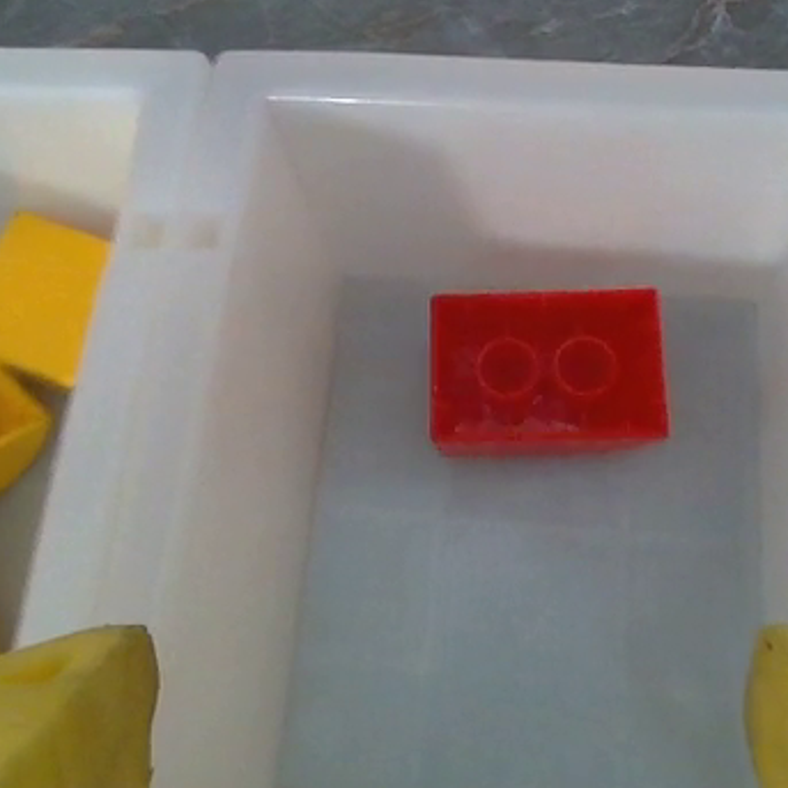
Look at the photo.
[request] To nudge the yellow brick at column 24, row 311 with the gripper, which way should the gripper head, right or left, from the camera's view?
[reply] left
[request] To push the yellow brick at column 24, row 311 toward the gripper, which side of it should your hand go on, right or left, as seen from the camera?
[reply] left
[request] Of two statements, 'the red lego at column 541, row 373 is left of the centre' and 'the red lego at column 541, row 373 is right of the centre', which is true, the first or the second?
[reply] the second
